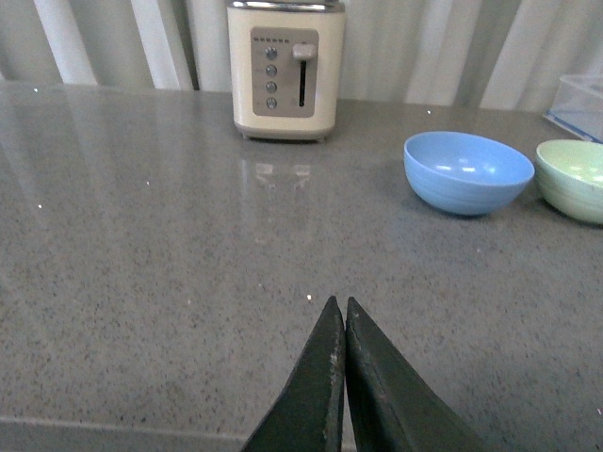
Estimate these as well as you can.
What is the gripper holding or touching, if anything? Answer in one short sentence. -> The gripper isn't holding or touching anything.
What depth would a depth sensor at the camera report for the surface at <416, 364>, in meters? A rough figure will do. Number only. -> 0.25
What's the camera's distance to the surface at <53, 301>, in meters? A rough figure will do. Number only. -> 0.28
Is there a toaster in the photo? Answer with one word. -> Yes
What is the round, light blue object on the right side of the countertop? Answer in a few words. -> A blue bowl
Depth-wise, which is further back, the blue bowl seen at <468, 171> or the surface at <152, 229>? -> blue bowl seen at <468, 171>
